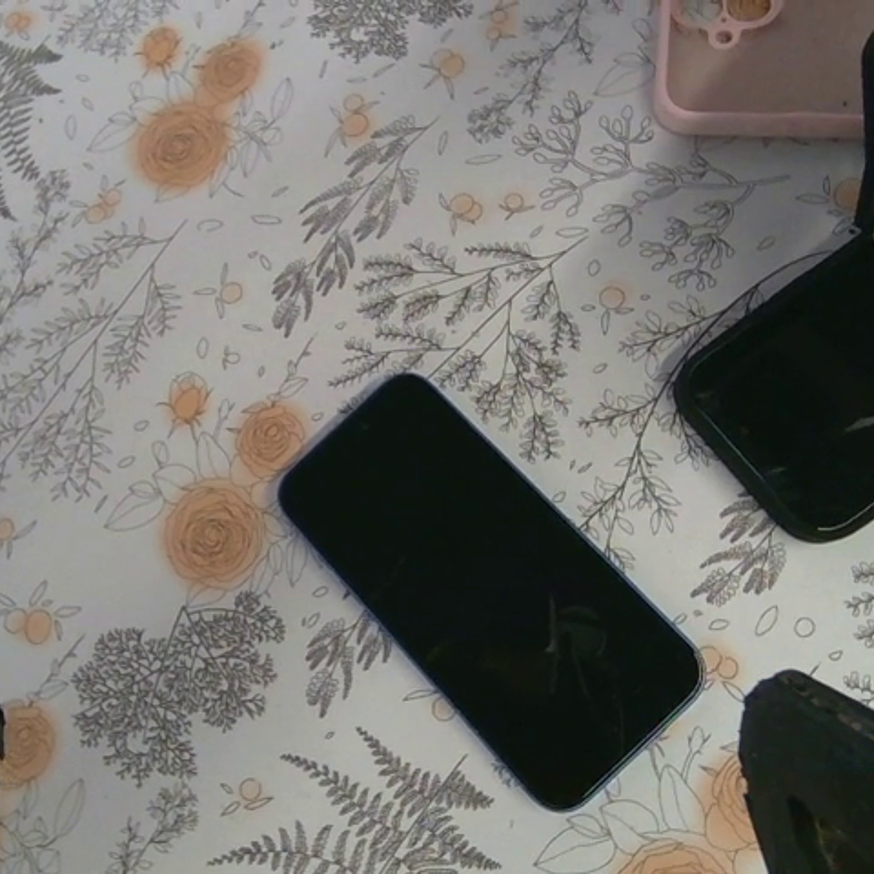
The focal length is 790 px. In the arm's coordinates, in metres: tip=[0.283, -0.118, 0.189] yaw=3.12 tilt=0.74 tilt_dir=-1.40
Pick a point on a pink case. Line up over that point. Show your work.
Pink case: pixel (771, 86)
Spot straight below the gripper: (463, 683)
Gap right in the picture ≈ 0.127 m
Gap up in the picture ≈ 0.216 m
Picture right, in the arm's axes = (cos(yaw), sin(yaw)) = (cos(3.12), sin(3.12)) = (-1.000, 0.022)
Picture up, in the arm's axes = (-sin(yaw), cos(yaw)) = (-0.022, -1.000)
Move = gap right × picture right + gap up × picture up = 0.127 × (-1.000, 0.022) + 0.216 × (-0.022, -1.000) = (-0.132, -0.213) m
Target = tip + move = (0.283, -0.118) + (-0.132, -0.213) = (0.151, -0.331) m
Distance to move = √((-0.132)² + (-0.213)²) = 0.251 m
Already lined up (within 0.02 m)? 0.251 ≥ 0.02, so no
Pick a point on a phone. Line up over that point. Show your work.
Phone: pixel (528, 629)
Spot straight below the gripper: (463, 683)
Gap right in the picture ≈ 0.023 m
Gap up in the picture ≈ 0.016 m
Picture right, in the arm's axes = (cos(yaw), sin(yaw)) = (cos(3.12), sin(3.12)) = (-1.000, 0.022)
Picture up, in the arm's axes = (-sin(yaw), cos(yaw)) = (-0.022, -1.000)
Move = gap right × picture right + gap up × picture up = 0.023 × (-1.000, 0.022) + 0.016 × (-0.022, -1.000) = (-0.023, -0.015) m
Target = tip + move = (0.283, -0.118) + (-0.023, -0.015) = (0.260, -0.133) m
Distance to move = √((-0.023)² + (-0.015)²) = 0.027 m
Already lined up (within 0.02 m)? 0.027 ≥ 0.02, so no
